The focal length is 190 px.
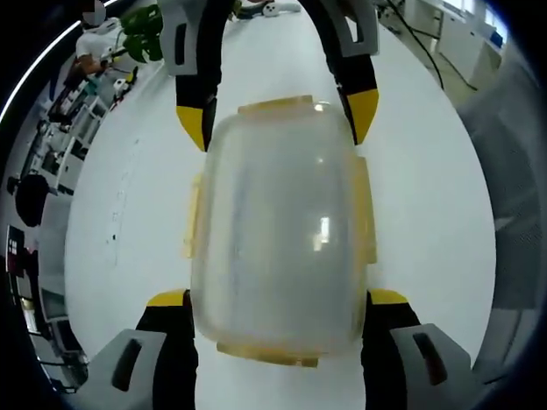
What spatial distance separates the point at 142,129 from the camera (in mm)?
318

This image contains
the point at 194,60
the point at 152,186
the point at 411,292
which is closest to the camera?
the point at 194,60

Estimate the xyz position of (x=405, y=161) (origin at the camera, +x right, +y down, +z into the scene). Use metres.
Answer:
(0.141, -0.047, 0.159)

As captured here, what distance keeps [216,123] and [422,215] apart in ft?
0.923

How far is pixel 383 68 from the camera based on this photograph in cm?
20.4

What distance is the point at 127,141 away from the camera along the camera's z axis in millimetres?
329

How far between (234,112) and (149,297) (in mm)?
287

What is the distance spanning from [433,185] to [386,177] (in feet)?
0.199

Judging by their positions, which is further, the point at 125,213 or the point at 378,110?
the point at 125,213

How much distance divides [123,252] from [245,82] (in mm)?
350

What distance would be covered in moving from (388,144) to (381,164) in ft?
0.094

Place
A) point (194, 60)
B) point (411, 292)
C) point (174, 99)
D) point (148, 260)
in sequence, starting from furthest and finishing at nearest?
1. point (174, 99)
2. point (148, 260)
3. point (411, 292)
4. point (194, 60)

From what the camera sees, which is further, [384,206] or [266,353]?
[384,206]

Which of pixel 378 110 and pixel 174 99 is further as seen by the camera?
pixel 174 99

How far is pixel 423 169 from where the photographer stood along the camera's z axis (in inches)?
5.92

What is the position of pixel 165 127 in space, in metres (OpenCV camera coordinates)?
(-0.203, -0.145, 0.284)

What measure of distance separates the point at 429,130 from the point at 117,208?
1.688 ft

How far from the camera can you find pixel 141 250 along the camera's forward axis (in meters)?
0.215

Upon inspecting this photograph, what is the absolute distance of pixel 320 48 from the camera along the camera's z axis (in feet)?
0.829

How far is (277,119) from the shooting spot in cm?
13.9

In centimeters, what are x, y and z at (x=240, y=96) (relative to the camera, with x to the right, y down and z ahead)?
(-5.1, -16.7, 24.9)

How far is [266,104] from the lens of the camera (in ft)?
0.440

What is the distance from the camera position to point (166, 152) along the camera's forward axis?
0.256 meters
